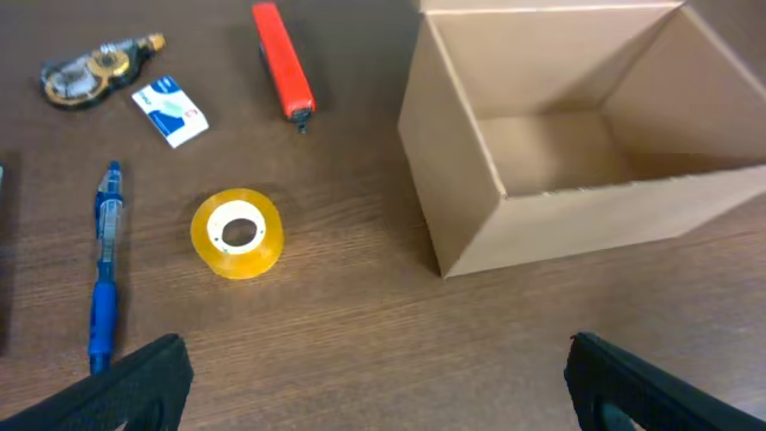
required vertical fingertip shift to the box at [180, 120], wrist frame:
Up: 1.3 centimeters.
hand lateral shift for the yellow tape roll at [237, 262]:
Left: 8.7 centimeters.
the box at [180, 120] left/right from fingers:
Left: 14.4 centimeters.
fingertip approach offset of the yellow tape roll at [237, 262]:
12.5 centimeters.
tool tip to the box at [180, 120] along axis:
20.5 centimeters.
